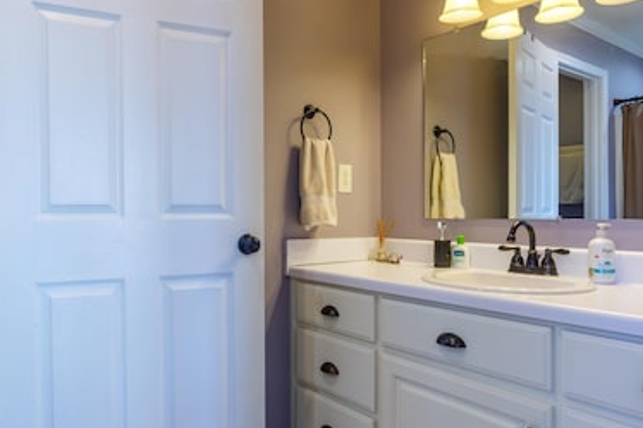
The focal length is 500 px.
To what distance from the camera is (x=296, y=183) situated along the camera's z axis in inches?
81.8

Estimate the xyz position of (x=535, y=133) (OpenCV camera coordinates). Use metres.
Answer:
(0.75, -0.28, 1.86)

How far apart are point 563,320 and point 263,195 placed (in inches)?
40.4

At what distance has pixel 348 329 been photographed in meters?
1.76

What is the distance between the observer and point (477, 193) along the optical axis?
2002 mm

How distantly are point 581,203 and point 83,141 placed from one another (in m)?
1.58

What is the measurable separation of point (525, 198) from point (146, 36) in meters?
1.40

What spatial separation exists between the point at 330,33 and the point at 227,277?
1192 mm

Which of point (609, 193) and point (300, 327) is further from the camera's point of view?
point (300, 327)

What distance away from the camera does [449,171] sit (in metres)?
2.09

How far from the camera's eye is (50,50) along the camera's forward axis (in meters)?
1.35

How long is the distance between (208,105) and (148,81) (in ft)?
0.68

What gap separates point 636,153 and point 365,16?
4.16ft

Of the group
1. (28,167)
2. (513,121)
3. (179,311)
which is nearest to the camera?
(28,167)

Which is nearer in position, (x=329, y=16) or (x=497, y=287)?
(x=497, y=287)

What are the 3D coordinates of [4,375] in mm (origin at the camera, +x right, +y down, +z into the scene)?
(-883, 450, 1288)

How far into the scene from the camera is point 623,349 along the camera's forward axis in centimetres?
111

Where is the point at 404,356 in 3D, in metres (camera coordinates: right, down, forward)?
(0.25, 0.44, 1.57)

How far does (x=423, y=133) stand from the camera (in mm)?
2178

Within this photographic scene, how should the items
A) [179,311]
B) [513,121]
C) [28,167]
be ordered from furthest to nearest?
[513,121]
[179,311]
[28,167]

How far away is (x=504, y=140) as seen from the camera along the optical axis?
1.95 metres

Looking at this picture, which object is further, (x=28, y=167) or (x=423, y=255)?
(x=423, y=255)

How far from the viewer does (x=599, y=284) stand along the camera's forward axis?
155 cm
